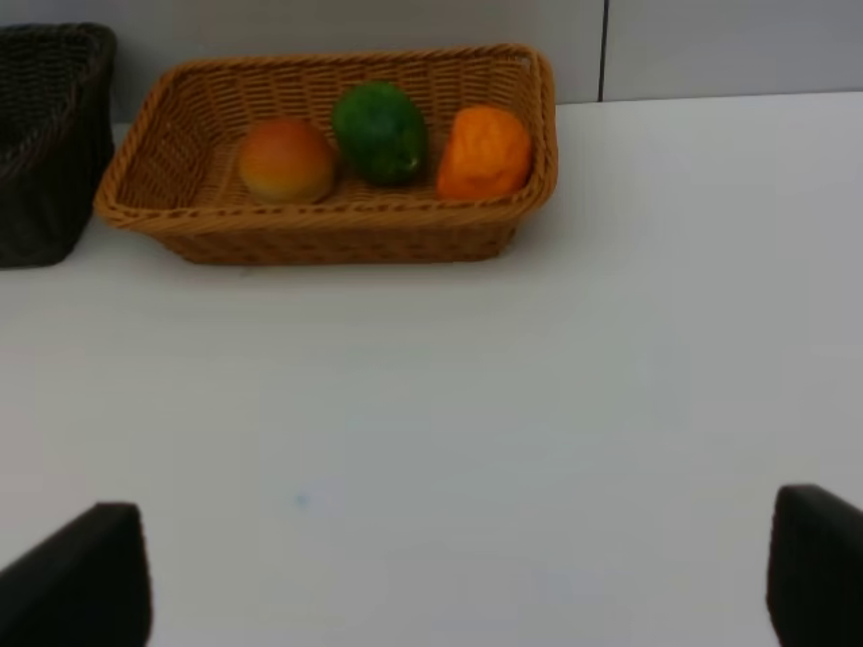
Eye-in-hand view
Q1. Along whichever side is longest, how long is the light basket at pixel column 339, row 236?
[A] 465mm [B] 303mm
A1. [B]

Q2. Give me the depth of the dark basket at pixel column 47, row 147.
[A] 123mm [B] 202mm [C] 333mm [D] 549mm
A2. [D]

